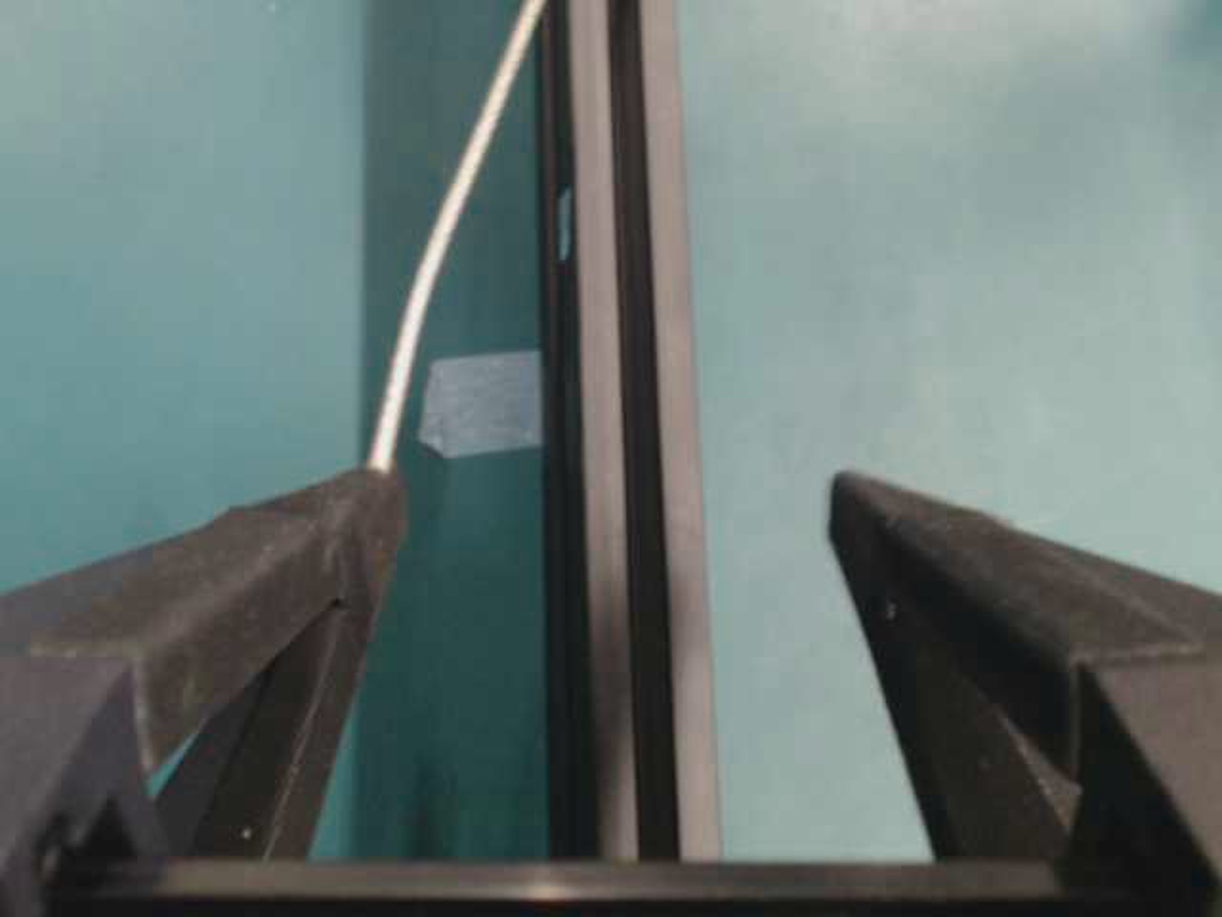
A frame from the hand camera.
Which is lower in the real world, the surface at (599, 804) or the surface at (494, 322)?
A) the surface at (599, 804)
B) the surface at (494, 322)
B)

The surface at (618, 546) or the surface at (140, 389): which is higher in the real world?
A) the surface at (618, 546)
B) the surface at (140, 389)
A)

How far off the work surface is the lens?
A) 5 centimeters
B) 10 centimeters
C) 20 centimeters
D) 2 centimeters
C)

